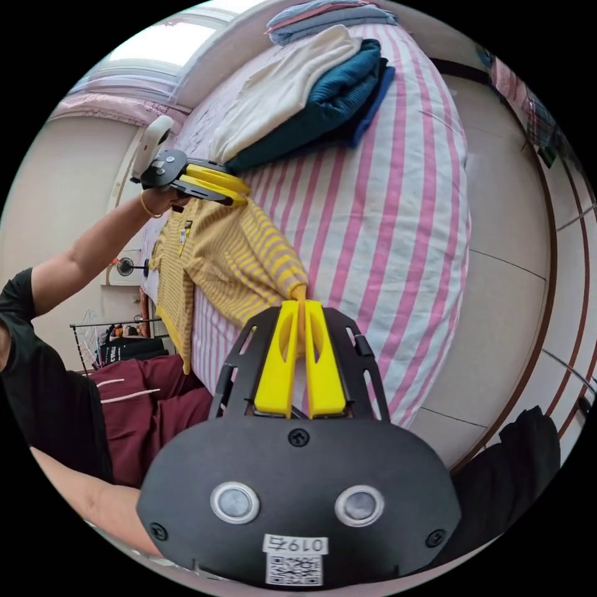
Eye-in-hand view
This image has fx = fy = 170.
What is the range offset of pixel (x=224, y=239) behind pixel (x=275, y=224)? 92 mm
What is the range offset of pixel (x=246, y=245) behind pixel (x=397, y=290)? 140 mm
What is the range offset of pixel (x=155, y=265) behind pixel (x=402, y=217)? 966 mm
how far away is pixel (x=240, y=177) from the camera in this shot 378 mm
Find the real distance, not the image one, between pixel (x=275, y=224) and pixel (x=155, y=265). 1445 mm
